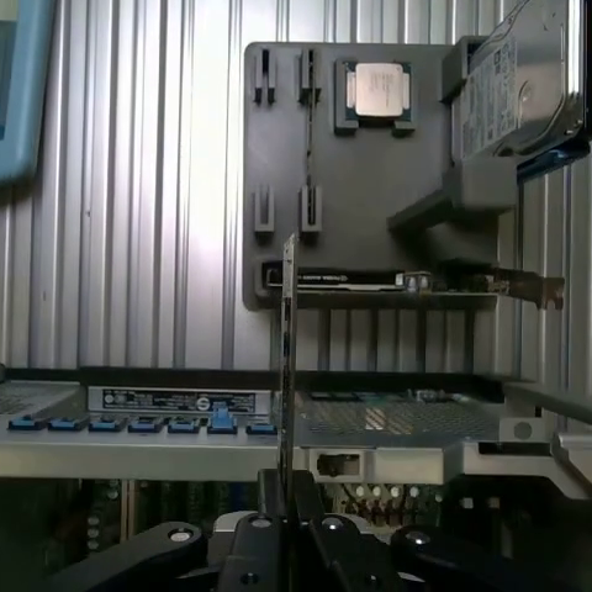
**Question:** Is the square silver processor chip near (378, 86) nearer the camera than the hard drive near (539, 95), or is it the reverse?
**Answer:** That's the hard drive.

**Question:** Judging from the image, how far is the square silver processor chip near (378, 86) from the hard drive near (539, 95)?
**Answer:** It's about 5.3in.

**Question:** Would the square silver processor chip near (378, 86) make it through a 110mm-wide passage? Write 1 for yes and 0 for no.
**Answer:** 1

